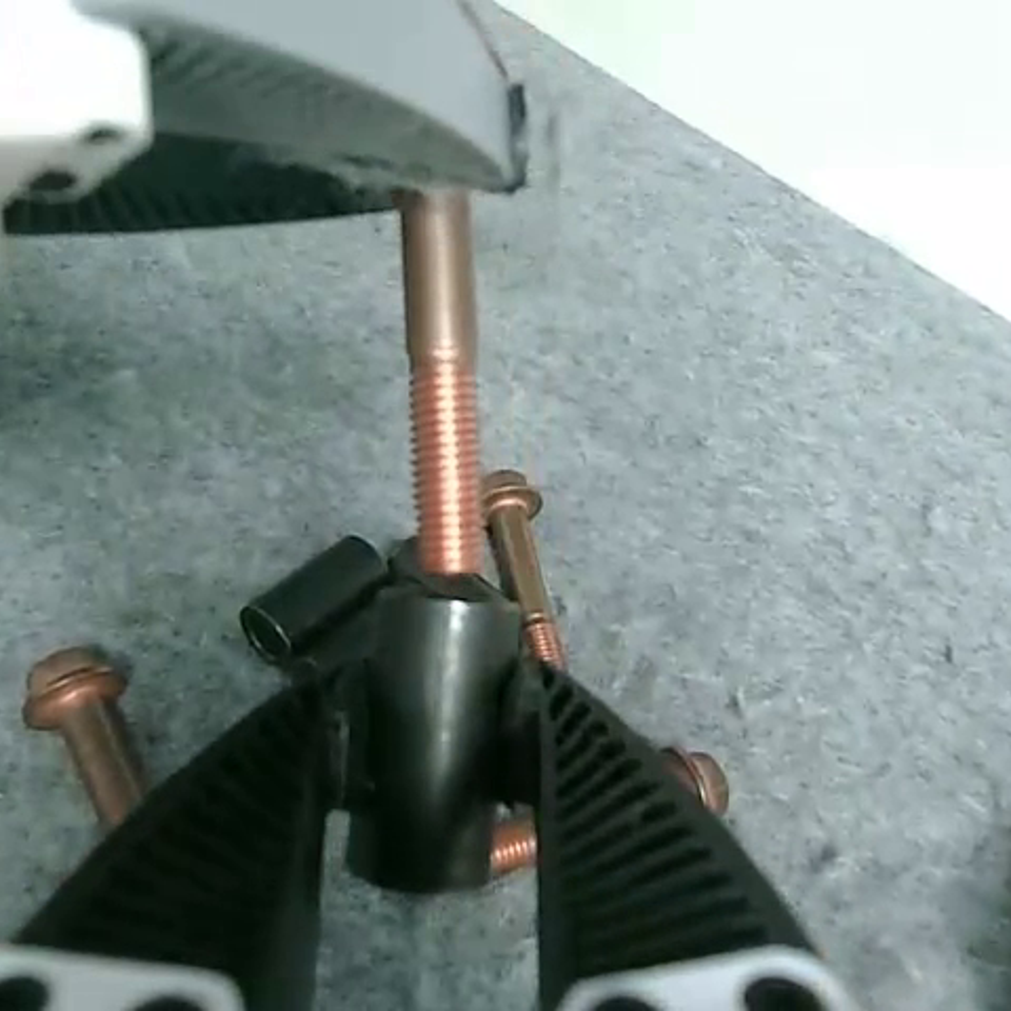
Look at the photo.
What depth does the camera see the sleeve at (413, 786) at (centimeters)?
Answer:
approximately 11.7 cm
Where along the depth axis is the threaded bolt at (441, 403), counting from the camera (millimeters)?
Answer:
approximately 121 mm
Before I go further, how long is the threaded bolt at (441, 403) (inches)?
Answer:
approximately 1.9 in
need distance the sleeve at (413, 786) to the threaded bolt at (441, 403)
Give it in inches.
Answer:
approximately 1.9 in
